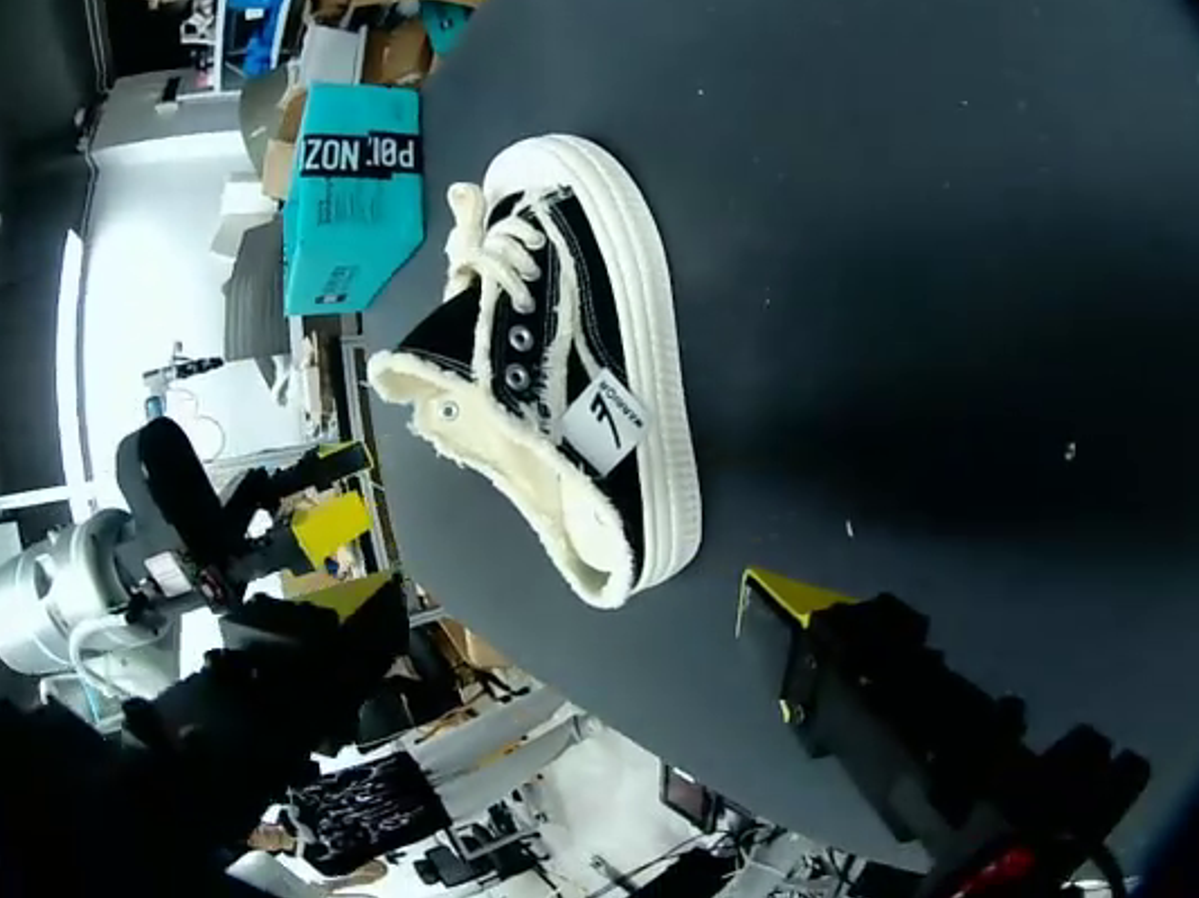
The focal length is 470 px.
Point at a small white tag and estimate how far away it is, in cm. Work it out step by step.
Position in the image: (603, 419)
Opposite edges: (575, 452), (633, 395)
Span in the image = sqrt((633 - 575)^2 + (452 - 395)^2) = 81 px
Actual span: about 3.7 cm
Distance = focal length * actual span / span in the image = 470 * 3.7 / 81 = 21.5 cm
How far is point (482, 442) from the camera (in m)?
0.255
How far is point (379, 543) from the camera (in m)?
1.353
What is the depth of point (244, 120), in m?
1.750
